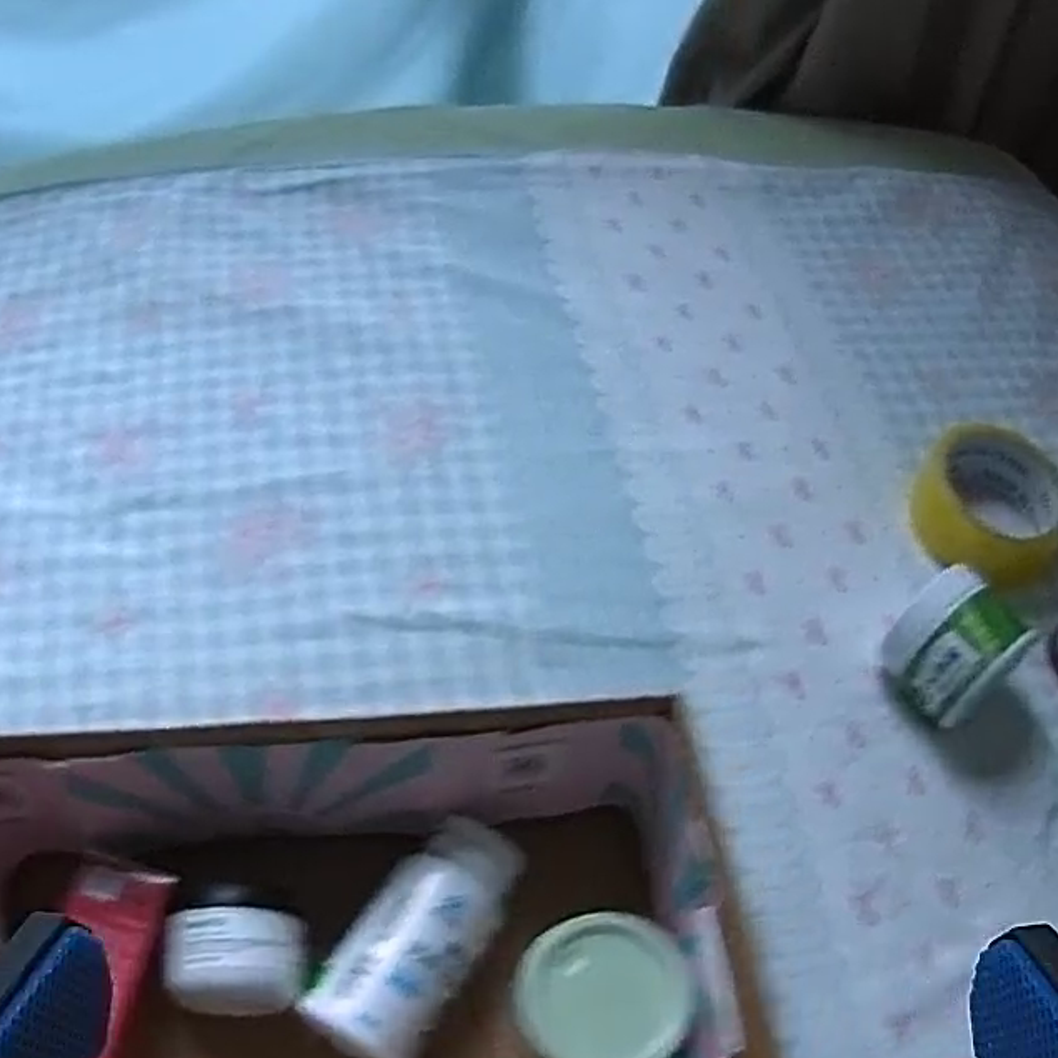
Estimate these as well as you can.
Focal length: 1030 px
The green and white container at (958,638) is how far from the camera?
approximately 45.6 cm
